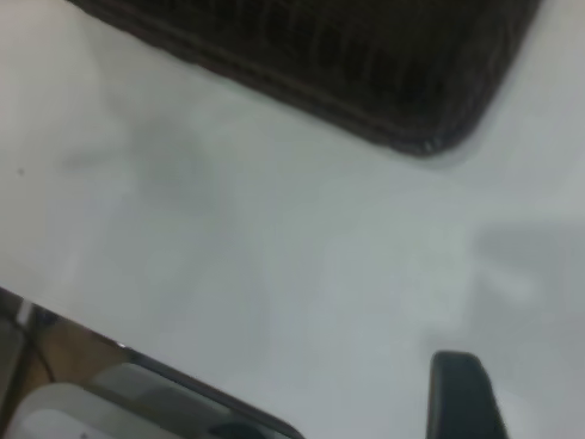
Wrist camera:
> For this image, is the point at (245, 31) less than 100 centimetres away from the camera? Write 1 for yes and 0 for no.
1
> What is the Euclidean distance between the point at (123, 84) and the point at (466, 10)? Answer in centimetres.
26.5 centimetres.
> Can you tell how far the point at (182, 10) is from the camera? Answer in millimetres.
510 millimetres.
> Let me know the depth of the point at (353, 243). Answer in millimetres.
527 millimetres.
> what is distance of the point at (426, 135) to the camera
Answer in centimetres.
43.7 centimetres.
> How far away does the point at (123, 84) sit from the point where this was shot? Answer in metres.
0.574 metres.
